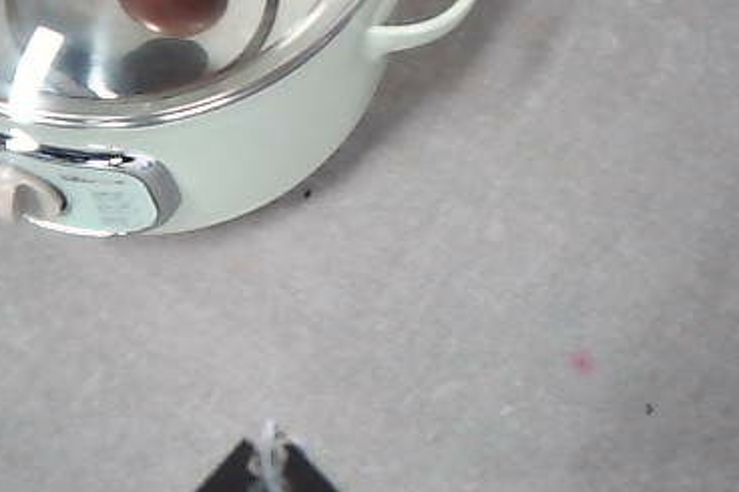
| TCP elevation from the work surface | 30 centimeters. |
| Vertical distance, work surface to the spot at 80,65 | 3 centimeters. |
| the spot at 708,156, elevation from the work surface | 0 centimeters. |
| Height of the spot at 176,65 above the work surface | 3 centimeters. |
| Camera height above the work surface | 43 centimeters. |
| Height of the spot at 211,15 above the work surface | 3 centimeters. |
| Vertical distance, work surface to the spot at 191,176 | 9 centimeters. |
